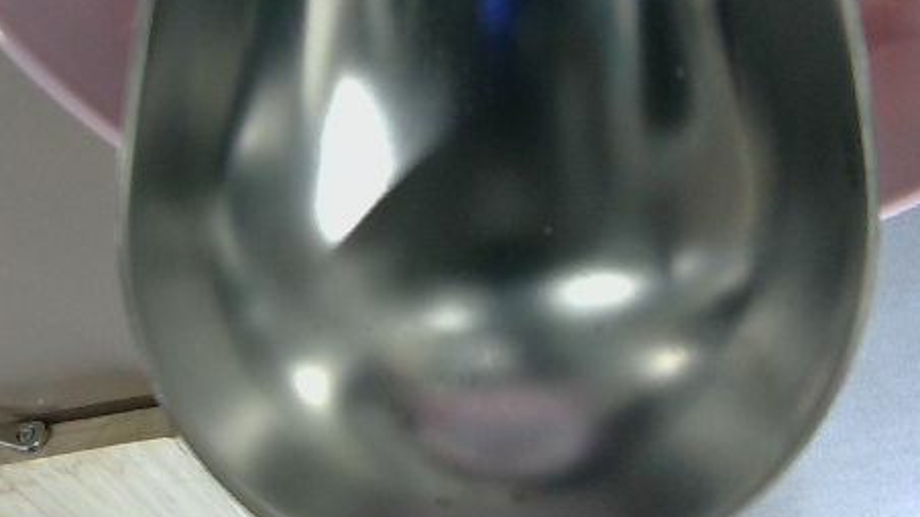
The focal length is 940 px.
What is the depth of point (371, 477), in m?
0.12
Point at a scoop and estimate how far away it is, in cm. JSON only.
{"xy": [499, 163], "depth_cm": 11.9}
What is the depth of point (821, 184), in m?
0.14
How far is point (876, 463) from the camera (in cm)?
40.0
